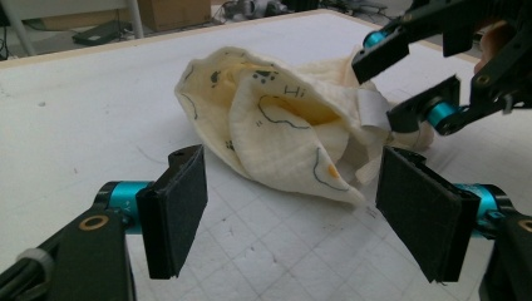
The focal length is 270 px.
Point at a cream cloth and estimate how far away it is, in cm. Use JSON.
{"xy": [272, 110], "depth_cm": 19.4}
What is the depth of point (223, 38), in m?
0.40
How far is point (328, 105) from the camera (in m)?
0.17
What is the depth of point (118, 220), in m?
0.06
